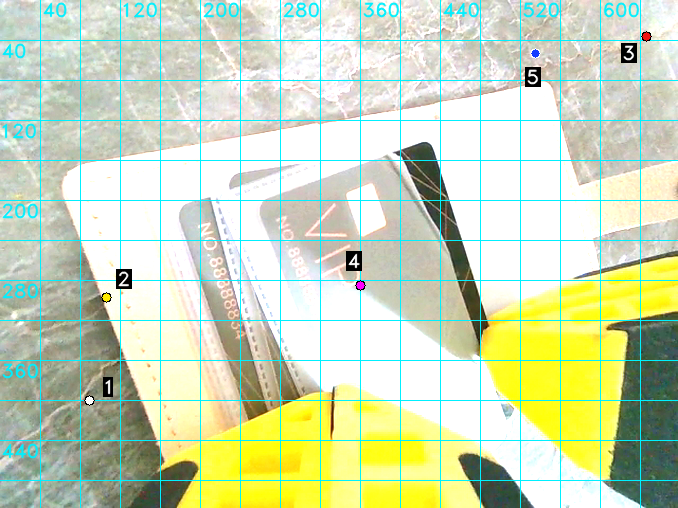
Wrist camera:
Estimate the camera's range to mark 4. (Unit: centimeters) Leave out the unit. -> 10.2
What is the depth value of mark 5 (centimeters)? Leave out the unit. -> 16.5
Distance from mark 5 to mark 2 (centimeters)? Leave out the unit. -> 17.5
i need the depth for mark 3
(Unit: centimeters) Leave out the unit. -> 21.4
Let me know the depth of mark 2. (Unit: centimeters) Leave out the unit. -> 8.1
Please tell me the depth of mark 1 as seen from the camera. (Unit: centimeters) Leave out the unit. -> 8.1
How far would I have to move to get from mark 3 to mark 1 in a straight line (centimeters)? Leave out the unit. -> 28.6
